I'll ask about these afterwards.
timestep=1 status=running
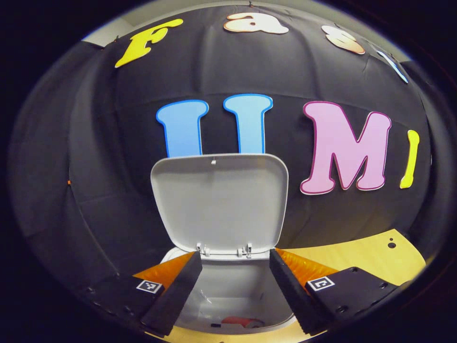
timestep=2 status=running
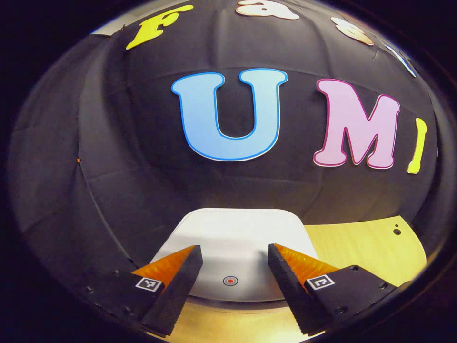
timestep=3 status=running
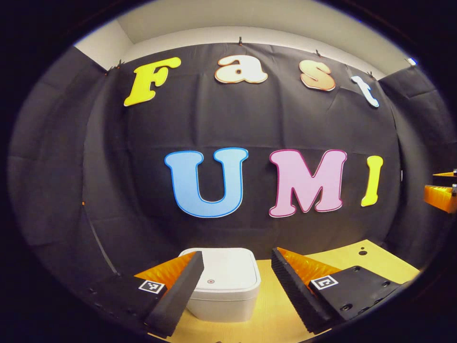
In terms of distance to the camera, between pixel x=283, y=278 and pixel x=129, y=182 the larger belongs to pixel x=129, y=182.
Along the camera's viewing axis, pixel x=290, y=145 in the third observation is twenty-two inches out.
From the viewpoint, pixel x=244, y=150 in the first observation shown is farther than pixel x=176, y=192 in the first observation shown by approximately seven inches.
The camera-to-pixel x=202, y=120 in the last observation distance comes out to twenty-two inches.
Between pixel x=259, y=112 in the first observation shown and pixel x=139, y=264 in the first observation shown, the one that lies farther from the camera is pixel x=139, y=264 in the first observation shown.
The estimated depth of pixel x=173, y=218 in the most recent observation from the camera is twenty-four inches.
